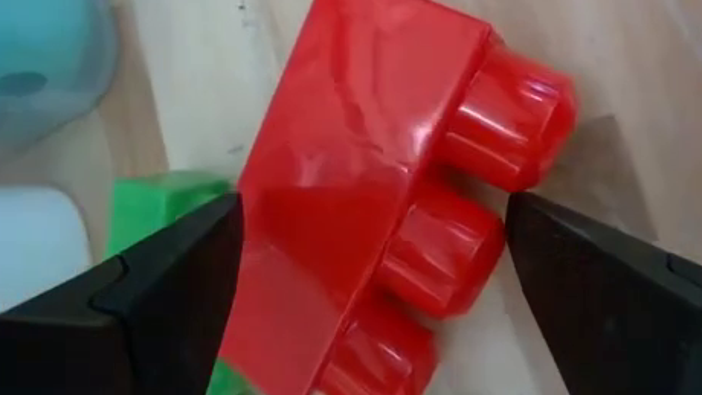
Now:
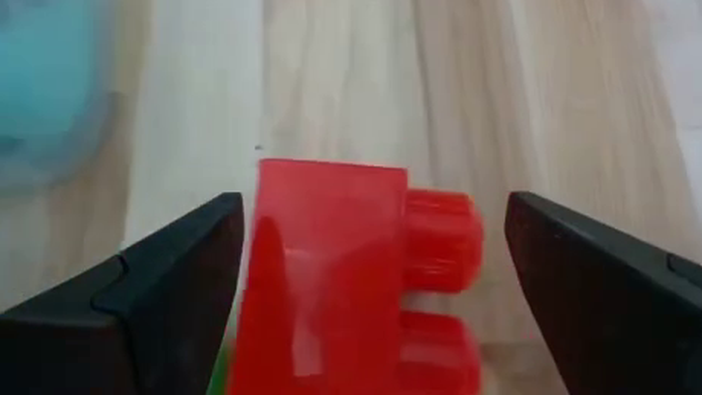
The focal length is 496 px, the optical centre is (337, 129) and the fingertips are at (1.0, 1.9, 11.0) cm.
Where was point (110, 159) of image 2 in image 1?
[130, 66]
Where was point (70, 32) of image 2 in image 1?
out of view
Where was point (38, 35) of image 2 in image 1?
out of view
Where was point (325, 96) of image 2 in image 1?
out of view
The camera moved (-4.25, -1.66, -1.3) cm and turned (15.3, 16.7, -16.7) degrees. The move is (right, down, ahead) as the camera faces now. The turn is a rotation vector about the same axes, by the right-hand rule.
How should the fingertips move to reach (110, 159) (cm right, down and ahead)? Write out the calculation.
Same point in image 1: (130, 66)
Lens distortion: small
With the camera's turn undone = (130, 66) rotated by (-15.3, -16.7, 16.7) degrees = (-49, 109)
Parallax in x = -49 − 110 = -159 px
Pixels from centre = -49 − 337 = -386 px
Depth = (focal length × move right − pixels from centre × move ahead) / parallax = (496 × (-4.25) − (-386) × (-1.3)) / (-159) = (-2108 − 501.8) / (-159) = -2609.8 / (-159) = 16.4 cm
Right of the camera = (x − centre x) × depth / focal length = (110 − 337) × 16.4 / 496 = -7.5 cm
Down from the camera = (y − centre y) × depth / focal length = (159 − 129) × 16.4 / 496 = 1.0 cm
Offset = (right, down, depth) − fingertips = (-7.5, 1.0, 16.4) − (1.0, 1.9, 11.0) = (-8.5, -0.9, 5.4) cm
If I closed now, would that point be between the fingertips? no
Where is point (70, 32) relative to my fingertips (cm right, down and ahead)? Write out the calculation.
Same point in image 1: out of view, so can't triangulate
Depth ≈ 15.6 cm
Right of the camera = (x − centre x) × depth / focal length = (70 − 337) × 15.6 / 496 = -8.4 cm
Down from the camera = (y − centre y) × depth / focal length = (32 − 129) × 15.6 / 496 = -3.1 cm
Offset = (right, down, depth) − fingertips = (-8.4, -3.1, 15.6) − (1.0, 1.9, 11.0) = (-9.4, -5.0, 4.6) cm
If I closed now, would that point be between the fingertips? no
